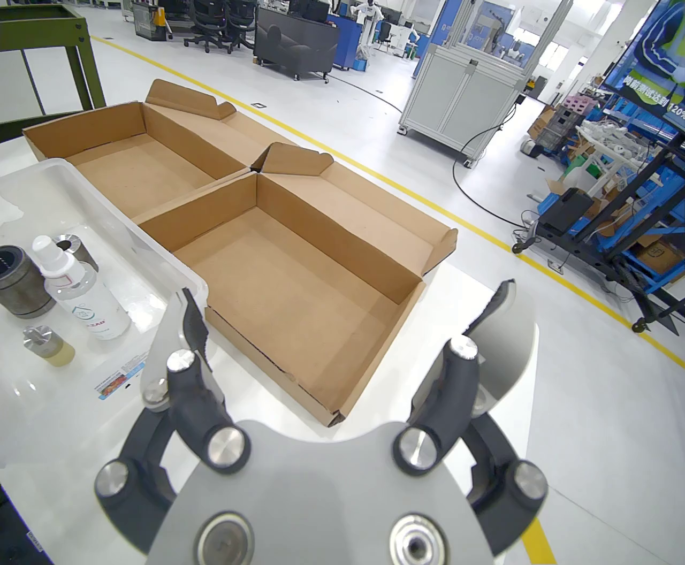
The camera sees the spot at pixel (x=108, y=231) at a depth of 0.3 m.
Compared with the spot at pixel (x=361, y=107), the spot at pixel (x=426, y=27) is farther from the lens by 2.4 m.
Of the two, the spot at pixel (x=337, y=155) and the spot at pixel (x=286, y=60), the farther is the spot at pixel (x=286, y=60).
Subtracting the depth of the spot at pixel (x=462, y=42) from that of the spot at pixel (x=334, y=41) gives 1.0 m.
